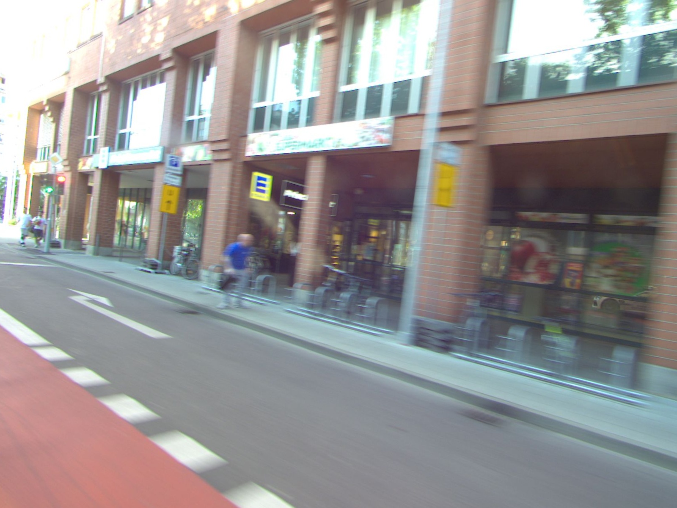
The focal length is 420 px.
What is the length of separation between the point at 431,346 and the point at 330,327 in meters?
2.15

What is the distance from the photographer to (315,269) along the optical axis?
10.5m

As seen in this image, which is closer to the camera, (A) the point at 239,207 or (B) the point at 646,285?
(B) the point at 646,285

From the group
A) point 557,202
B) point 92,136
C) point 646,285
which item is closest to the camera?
point 646,285

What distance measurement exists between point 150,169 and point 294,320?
433 inches

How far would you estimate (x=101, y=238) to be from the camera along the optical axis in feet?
62.3

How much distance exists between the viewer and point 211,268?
1162 cm

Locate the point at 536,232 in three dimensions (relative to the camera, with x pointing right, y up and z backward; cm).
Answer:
(634, 66, -1302)

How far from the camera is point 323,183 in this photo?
10418mm

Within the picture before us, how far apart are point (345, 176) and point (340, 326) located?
18.1ft

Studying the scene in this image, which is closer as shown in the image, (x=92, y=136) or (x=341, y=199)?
(x=341, y=199)

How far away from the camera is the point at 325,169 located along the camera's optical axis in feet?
34.3

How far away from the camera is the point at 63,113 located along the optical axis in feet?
78.6

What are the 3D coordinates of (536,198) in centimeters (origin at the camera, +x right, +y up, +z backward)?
(520, 139, -1070)

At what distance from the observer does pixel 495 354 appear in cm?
736

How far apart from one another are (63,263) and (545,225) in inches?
609

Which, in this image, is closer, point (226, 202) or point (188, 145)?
point (226, 202)

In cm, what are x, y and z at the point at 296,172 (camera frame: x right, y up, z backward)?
(-130, 242, -1317)

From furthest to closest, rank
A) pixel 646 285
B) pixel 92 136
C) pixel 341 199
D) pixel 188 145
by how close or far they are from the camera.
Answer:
pixel 92 136, pixel 341 199, pixel 188 145, pixel 646 285

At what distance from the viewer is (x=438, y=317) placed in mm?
7777

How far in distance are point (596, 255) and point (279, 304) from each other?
7809 mm

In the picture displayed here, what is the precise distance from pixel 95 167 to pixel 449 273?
56.8 ft

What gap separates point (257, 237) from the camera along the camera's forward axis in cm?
2083
